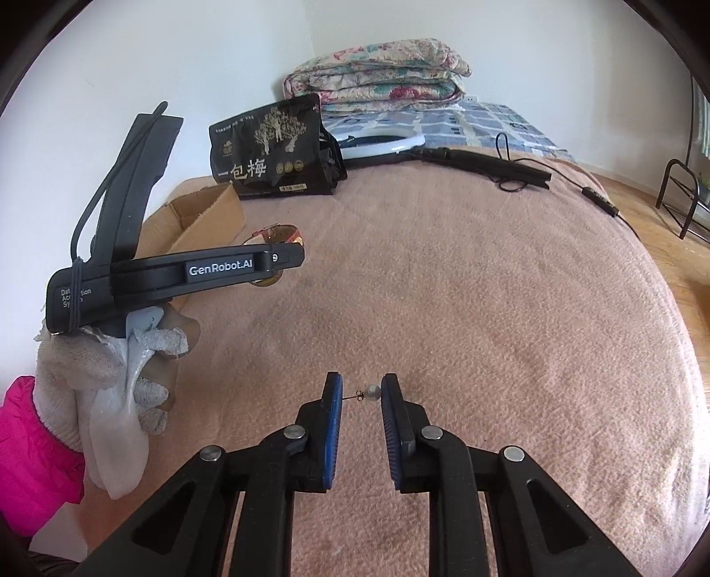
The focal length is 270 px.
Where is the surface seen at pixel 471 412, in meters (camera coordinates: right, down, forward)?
(0.069, 0.062, 0.145)

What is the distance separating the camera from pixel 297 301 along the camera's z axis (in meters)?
0.230

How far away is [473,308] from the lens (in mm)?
193

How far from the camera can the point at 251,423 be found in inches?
6.45

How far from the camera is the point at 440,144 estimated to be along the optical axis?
499 mm

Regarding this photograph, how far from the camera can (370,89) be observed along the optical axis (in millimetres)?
818

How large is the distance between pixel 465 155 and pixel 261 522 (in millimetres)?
456

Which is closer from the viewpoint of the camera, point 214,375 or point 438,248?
point 214,375

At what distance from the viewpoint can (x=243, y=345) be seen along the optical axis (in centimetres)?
20.8

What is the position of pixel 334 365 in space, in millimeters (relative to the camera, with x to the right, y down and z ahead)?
(-15, 38, 184)

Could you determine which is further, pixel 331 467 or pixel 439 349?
pixel 439 349

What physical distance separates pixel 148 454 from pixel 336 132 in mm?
850

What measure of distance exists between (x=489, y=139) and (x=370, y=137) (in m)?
0.286

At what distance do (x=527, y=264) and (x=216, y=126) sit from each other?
50.7 cm

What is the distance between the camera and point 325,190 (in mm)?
363

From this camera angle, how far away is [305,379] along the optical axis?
0.180 metres

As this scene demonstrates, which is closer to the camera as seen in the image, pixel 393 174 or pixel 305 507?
pixel 305 507

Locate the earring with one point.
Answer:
(372, 392)
